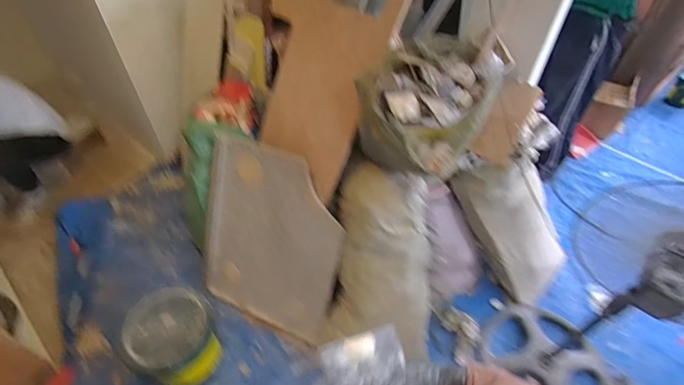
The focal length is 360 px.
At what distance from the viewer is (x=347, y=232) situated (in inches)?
52.91

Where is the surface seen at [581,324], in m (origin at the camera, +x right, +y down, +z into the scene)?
(1.063, 0.584, 1.598)

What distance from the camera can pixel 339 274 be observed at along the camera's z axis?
1407mm

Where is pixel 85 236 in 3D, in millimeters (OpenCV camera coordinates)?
(-1268, 217, 1786)

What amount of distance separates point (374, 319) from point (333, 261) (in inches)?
10.42

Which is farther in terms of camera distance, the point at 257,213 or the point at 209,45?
the point at 209,45

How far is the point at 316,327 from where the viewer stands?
1.498 m

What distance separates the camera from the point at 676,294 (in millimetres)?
840

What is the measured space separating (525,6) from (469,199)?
2.480 ft

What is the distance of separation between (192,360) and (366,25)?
1.322m

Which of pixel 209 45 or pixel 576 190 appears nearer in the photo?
pixel 209 45

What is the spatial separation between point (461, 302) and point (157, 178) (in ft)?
5.981

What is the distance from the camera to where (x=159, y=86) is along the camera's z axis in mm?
1853

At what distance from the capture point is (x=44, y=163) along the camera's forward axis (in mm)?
1949

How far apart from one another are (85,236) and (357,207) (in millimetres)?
1427

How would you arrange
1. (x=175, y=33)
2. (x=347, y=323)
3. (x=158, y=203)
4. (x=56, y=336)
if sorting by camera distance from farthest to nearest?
(x=158, y=203)
(x=175, y=33)
(x=56, y=336)
(x=347, y=323)

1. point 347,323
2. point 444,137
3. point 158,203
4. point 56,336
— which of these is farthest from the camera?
point 158,203

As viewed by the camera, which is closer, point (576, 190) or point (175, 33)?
point (175, 33)

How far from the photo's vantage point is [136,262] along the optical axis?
1.827m

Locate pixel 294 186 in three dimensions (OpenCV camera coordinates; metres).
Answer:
(-0.183, -0.022, 1.377)

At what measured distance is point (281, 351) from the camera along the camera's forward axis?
5.024 ft

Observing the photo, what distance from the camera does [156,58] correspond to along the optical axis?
176.1 cm

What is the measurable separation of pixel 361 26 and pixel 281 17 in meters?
0.367
